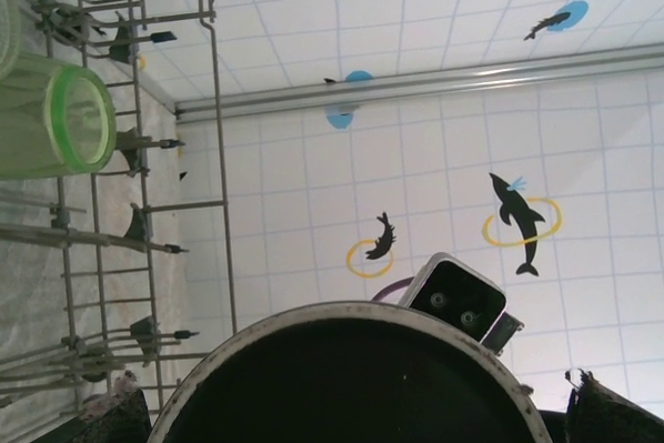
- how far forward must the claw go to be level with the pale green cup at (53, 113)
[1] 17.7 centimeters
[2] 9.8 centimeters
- 1
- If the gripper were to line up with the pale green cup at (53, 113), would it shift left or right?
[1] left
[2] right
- 1
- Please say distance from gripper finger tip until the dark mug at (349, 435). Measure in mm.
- 7 millimeters
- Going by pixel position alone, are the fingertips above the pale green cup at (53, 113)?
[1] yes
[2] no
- 2
